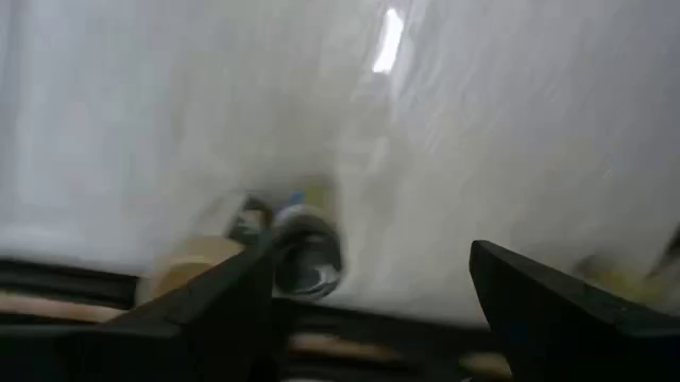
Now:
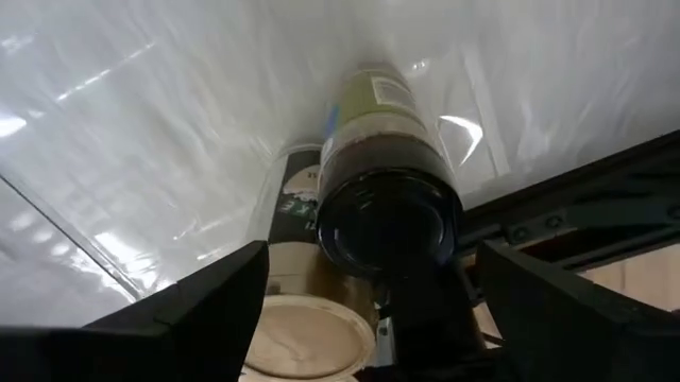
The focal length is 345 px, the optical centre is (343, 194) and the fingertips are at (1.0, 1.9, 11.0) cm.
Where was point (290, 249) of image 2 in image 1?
[227, 241]
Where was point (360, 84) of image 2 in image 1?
[318, 190]
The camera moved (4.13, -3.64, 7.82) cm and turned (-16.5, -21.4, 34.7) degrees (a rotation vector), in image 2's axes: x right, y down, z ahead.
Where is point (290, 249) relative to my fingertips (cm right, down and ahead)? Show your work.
Match in image 1: (227, 241)
Lens distortion: small
Corrected for the turn = (227, 241) rotated by (16.5, 21.4, -34.7) degrees = (370, 163)
Parallax in y = 163 − 249 = -86 px
Pixels from centre = 163 − 194 = -31 px
Depth = (focal length × move down − pixels from centre × move ahead) / parallax = (345 × (-3.64) − (-31) × 7.82) / (-86) = (-1255.8 − (-242.42)) / (-86) = -1013.38 / (-86) = 11.8 cm
Right of the camera = (x − centre x) × depth / focal length = (290 − 343) × 11.8 / 345 = -1.8 cm
Down from the camera = (y − centre y) × depth / focal length = (249 − 194) × 11.8 / 345 = 1.9 cm
From the fingertips = (right, down, depth) − fingertips = (-1.8, 1.9, 11.8) − (1.0, 1.9, 11.0) = (-2.8, 0.0, 0.8) cm
If I closed now, would that point be between the fingertips? maybe
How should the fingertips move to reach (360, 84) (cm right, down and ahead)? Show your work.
Match in image 1: (318, 190)
Lens distortion: small
Corrected for the turn = (318, 190) rotated by (16.5, 21.4, -34.7) degrees = (415, 66)
Parallax in x = 415 − 360 = 55 px
Pixels from centre = 415 − 343 = 72 px
Depth = (focal length × move right − pixels from centre × move ahead) / parallax = (345 × 4.13 − 72 × 7.82) / 55 = (1424.85 − 563.04) / 55 = 861.81 / 55 = 15.7 cm
Right of the camera = (x − centre x) × depth / focal length = (360 − 343) × 15.7 / 345 = 0.8 cm
Down from the camera = (y − centre y) × depth / focal length = (84 − 194) × 15.7 / 345 = -5.0 cm
From the fingertips = (right, down, depth) − fingertips = (0.8, -5.0, 15.7) − (1.0, 1.9, 11.0) = (-0.2, -6.9, 4.7) cm
If I closed now, would that point be between the fingertips? no
